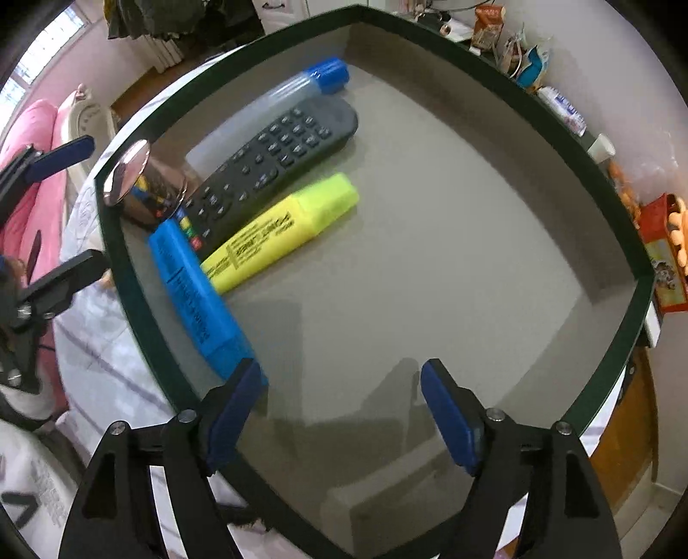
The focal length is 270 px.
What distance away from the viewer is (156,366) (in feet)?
0.284

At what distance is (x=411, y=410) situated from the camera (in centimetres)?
12.9

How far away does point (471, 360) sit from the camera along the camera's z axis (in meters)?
0.129

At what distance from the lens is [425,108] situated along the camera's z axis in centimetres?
14.9

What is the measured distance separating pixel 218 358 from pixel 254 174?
102 mm

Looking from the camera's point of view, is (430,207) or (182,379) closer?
(182,379)

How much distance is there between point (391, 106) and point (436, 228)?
0.099 m

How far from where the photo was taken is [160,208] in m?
0.127

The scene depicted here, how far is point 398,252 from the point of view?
0.140 meters

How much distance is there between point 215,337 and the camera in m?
0.115

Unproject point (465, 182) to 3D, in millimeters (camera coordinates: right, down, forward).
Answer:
(78, -69, 141)

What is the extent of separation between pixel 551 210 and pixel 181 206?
0.236m

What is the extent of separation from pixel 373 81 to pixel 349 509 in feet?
0.983

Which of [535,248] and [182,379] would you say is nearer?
[182,379]

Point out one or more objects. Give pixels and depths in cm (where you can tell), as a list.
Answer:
- blue highlighter (198,301): 11.7 cm
- black remote (280,145): 13.5 cm
- yellow highlighter (283,227): 13.0 cm
- dark-rimmed box (559,128)
- shiny metal can (142,184): 10.6 cm
- blue cap (332,75): 13.3 cm

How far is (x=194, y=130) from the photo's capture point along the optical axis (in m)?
0.135

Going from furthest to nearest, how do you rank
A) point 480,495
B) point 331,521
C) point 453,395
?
1. point 331,521
2. point 453,395
3. point 480,495

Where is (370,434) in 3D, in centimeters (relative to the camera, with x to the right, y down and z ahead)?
(1.7, 7.6, 12.9)
